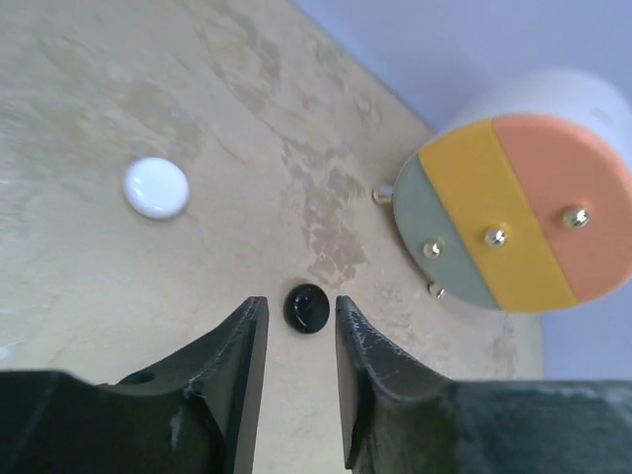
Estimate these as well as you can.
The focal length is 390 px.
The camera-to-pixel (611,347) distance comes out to 26 in.
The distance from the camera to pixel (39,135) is 11 in.
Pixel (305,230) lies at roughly 16 in from the camera.
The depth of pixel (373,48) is 21 in.
